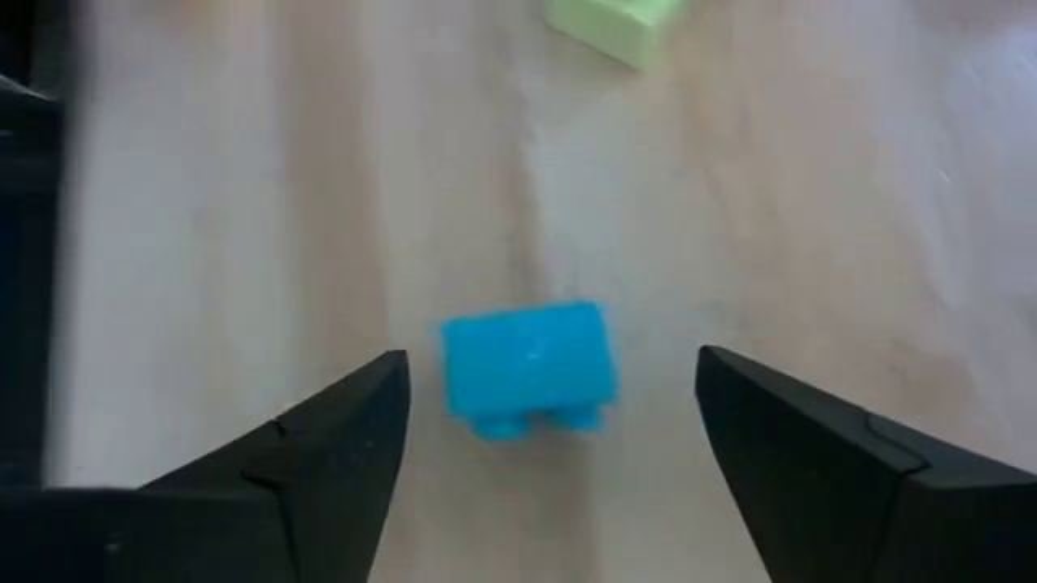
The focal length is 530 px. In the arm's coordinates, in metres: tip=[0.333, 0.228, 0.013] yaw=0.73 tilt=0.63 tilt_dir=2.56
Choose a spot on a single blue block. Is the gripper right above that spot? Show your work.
Single blue block: pixel (530, 368)
Spot straight below the gripper: (566, 380)
Gap right in the picture ≈ -0.006 m
Gap up in the picture ≈ 0.001 m
Picture right, in the arm's axes = (cos(yaw), sin(yaw)) = (cos(0.73), sin(0.73)) = (0.745, 0.667)
Picture up, in the arm's axes = (-sin(yaw), cos(yaw)) = (-0.667, 0.745)
Move = gap right × picture right + gap up × picture up = -0.006 × (0.745, 0.667) + 0.001 × (-0.667, 0.745) = (-0.005, -0.003) m
New position = tip + move = (0.333, 0.228) + (-0.005, -0.003) = (0.328, 0.225) m
Length of the move = √((-0.005)² + (-0.003)²) = 0.006 m
Lined up (within 0.02 m)? 0.006 < 0.02, so yes
